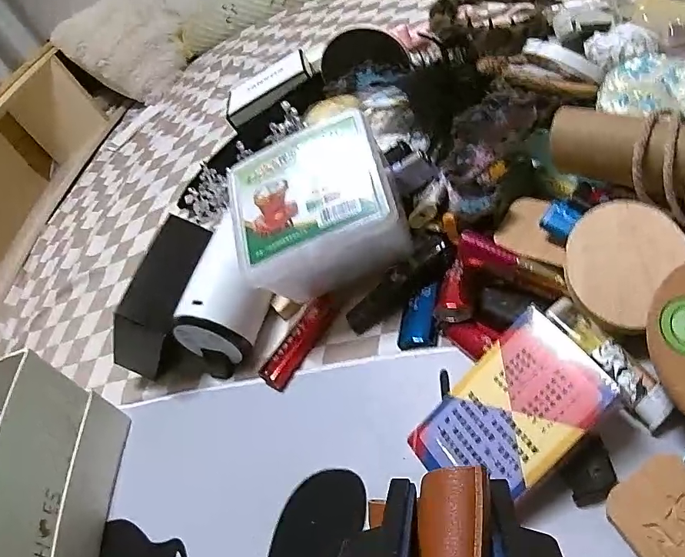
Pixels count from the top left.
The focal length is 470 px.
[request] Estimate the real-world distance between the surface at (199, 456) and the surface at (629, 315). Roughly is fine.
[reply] 28 centimetres
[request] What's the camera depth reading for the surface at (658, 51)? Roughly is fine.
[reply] 26 centimetres
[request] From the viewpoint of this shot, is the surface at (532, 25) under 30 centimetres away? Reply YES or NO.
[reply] NO
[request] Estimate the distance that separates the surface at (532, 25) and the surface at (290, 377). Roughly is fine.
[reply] 41 centimetres
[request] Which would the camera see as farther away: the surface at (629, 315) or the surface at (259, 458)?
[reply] The surface at (259, 458)
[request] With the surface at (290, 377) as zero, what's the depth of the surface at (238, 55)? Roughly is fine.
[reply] 61 centimetres
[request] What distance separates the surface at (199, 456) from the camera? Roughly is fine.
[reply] 31 centimetres
